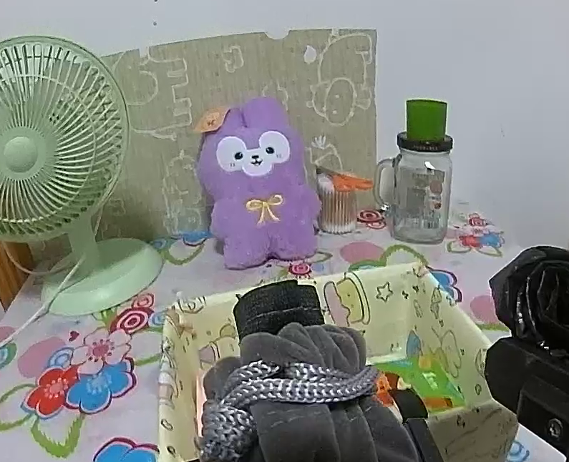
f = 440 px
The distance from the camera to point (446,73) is 62.0 centimetres.
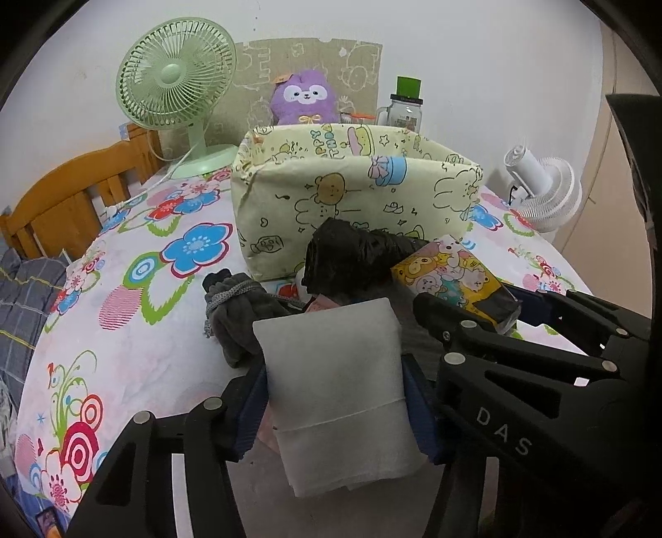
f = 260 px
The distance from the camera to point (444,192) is 17.4 centimetres.
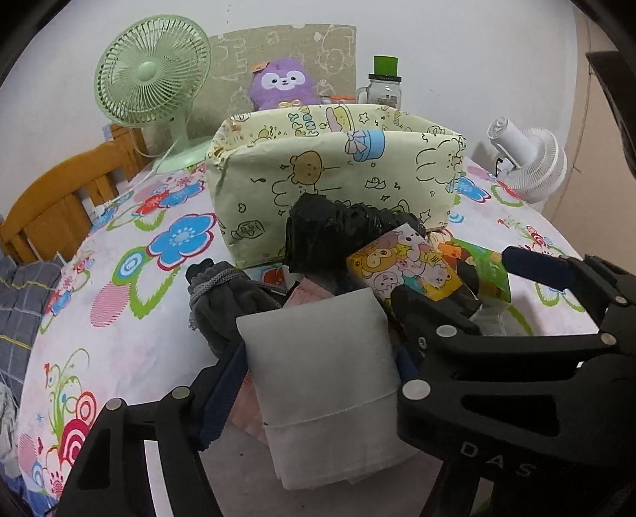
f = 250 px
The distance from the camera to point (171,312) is 16.9 centimetres.
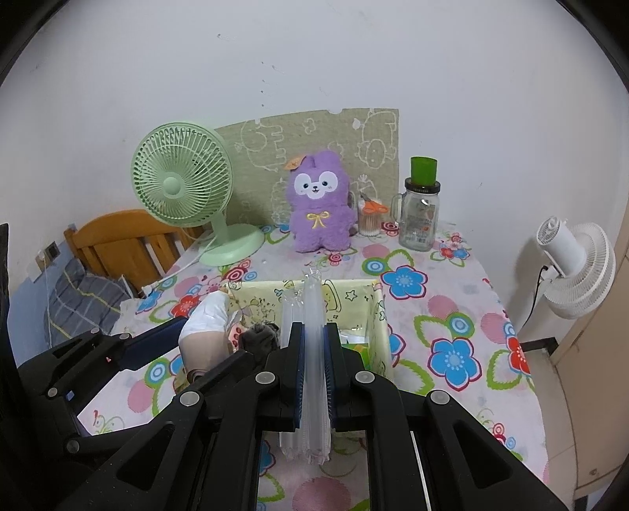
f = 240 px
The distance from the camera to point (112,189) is 62.5 centimetres.
